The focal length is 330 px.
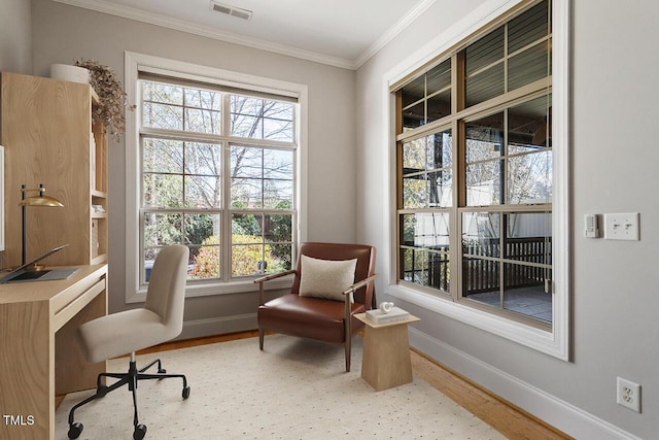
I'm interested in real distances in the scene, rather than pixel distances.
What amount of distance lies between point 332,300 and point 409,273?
0.81 meters

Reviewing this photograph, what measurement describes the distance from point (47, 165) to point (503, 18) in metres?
3.06

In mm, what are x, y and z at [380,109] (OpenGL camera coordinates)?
(524, 1133, -3355)

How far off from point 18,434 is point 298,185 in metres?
2.79

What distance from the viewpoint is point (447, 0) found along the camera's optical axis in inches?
97.5

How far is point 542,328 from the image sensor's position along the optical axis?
1.88m

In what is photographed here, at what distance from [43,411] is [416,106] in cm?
316

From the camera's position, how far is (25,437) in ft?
3.99

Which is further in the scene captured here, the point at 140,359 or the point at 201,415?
the point at 140,359

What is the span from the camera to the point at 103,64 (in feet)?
9.19

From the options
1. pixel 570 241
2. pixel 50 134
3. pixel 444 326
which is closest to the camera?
pixel 570 241

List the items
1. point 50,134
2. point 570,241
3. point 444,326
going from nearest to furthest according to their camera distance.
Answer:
point 570,241 → point 50,134 → point 444,326

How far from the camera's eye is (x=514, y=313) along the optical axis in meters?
2.08

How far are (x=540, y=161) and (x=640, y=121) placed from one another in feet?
1.73

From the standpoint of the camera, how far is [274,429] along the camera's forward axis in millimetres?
1771

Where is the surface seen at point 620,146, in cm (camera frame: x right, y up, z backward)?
(136, 34, -152)

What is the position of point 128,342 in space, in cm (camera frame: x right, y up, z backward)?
(-111, -68, -180)

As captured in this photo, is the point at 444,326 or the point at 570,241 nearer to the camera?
the point at 570,241

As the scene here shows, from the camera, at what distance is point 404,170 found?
10.5 ft

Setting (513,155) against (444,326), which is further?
(444,326)

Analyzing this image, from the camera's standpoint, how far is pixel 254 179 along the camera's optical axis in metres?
3.47

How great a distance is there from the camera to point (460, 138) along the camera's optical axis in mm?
2523

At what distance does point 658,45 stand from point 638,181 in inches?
22.5
